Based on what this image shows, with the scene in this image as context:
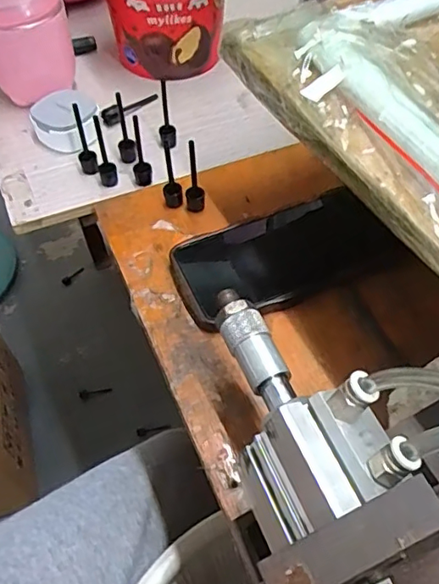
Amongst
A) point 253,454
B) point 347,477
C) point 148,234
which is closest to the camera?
point 347,477

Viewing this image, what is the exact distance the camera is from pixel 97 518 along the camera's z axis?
45.8cm

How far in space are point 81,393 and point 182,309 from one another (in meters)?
0.813

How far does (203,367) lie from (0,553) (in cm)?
23.0

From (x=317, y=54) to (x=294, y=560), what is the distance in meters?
0.260

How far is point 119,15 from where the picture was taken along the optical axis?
528mm

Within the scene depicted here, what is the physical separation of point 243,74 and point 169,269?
0.143m

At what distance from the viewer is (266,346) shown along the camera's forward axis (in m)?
0.281

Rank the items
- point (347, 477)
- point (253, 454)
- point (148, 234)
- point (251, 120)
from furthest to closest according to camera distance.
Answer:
point (251, 120), point (148, 234), point (253, 454), point (347, 477)

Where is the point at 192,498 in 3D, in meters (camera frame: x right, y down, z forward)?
(-0.023, 0.182, 0.481)

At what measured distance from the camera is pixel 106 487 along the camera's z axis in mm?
484

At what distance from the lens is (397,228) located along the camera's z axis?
0.258 metres

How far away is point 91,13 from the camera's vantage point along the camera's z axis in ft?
2.109

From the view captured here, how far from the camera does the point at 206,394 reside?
0.344m

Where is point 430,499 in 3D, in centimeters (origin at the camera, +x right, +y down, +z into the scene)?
(7.6, 7.4, 19.3)

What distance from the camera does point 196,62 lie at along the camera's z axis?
55.1 cm

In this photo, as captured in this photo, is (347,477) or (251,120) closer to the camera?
(347,477)

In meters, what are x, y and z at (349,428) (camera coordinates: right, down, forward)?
(0.056, 0.058, 0.232)

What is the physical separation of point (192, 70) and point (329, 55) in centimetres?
28.1

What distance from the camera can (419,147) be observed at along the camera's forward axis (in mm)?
259

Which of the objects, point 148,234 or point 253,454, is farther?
point 148,234

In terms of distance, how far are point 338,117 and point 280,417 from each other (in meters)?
0.162

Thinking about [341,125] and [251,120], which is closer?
[341,125]
